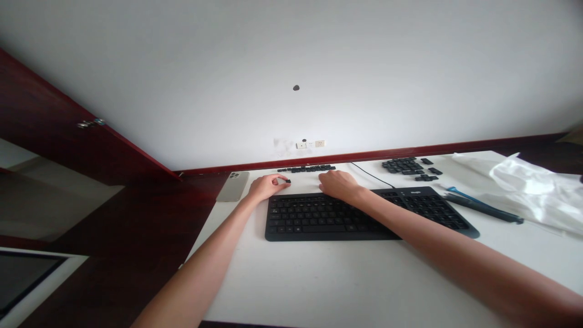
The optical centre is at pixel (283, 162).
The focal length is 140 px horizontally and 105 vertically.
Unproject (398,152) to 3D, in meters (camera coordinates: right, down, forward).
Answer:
(1.046, -0.125, 1.287)

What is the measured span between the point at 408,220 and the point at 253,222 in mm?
325

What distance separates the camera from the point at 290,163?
1.602 metres

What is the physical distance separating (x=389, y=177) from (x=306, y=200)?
266 mm

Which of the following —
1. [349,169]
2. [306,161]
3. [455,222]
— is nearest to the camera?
[455,222]

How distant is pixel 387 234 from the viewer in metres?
0.293

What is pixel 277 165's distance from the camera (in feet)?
5.527

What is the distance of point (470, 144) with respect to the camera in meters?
1.563

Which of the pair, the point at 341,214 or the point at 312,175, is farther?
the point at 312,175

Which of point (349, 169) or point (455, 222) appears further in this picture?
point (349, 169)

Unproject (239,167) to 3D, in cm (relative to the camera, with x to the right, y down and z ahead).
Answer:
(-59.0, 7.6, 185.3)

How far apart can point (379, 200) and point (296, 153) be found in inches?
47.47

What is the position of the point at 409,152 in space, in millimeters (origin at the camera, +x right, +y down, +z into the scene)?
(1232, -146, 1384)

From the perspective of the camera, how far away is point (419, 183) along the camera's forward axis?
0.391 m

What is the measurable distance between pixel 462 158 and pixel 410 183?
8.79 inches

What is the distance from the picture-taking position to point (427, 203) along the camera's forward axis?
33.0 centimetres

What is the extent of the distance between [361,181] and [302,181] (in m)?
0.179

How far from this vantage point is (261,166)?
5.690 feet

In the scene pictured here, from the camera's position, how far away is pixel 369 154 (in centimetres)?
132.8

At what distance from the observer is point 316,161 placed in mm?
1541

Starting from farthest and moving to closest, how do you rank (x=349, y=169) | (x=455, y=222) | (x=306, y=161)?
(x=306, y=161) > (x=349, y=169) > (x=455, y=222)

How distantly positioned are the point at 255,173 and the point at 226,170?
148.2cm
